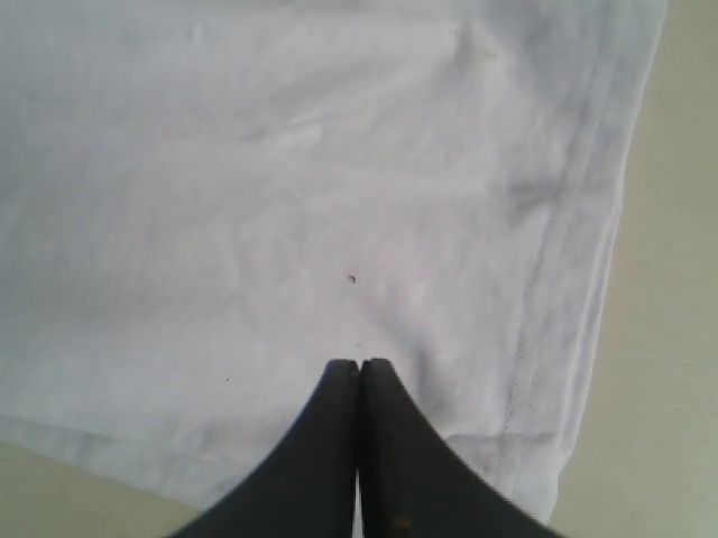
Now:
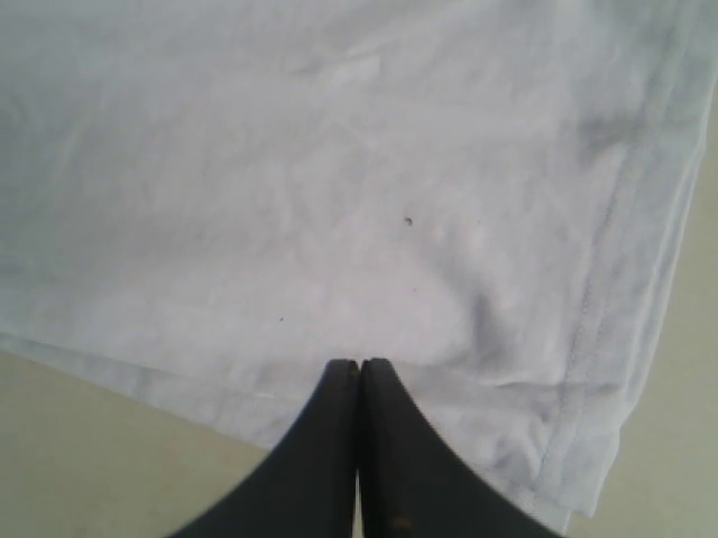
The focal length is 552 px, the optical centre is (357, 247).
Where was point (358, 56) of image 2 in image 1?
[301, 124]
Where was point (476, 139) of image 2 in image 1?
[413, 201]
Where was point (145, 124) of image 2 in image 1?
[91, 189]
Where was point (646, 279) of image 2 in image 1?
[575, 331]
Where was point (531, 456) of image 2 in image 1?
hidden
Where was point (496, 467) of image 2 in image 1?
hidden
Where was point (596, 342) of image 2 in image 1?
[531, 393]
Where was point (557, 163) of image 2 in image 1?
[488, 223]
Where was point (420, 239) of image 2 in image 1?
[363, 296]
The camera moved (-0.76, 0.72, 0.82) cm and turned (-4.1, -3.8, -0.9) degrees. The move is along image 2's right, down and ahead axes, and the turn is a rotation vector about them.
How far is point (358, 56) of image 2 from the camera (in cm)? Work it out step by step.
In image 1: (301, 124)
Lens distortion: small
Corrected for the turn = (301, 124) rotated by (4.1, 3.8, 0.9) degrees = (339, 82)
Shift in y = 82 − 56 = 26 px
Pixels from centre = 82 − 247 = -165 px
Depth = (focal length × move down − pixels from centre × move ahead) / shift = (552 × 0.72 − (-165) × 0.82) / 26 = (397.44 − (-135.3)) / 26 = 532.74 / 26 = 20.5 cm
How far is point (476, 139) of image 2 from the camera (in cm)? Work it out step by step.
In image 1: (413, 201)
Lens distortion: small
Corrected for the turn = (413, 201) rotated by (4.1, 3.8, 0.9) degrees = (452, 161)
Shift in x = 452 − 476 = -24 px
Pixels from centre = 452 − 357 = 95 px
Depth = (focal length × move right − pixels from centre × move ahead) / shift = (552 × (-0.76) − 95 × 0.82) / (-24) = (-419.52 − 77.9) / (-24) = -497.42 / (-24) = 20.7 cm
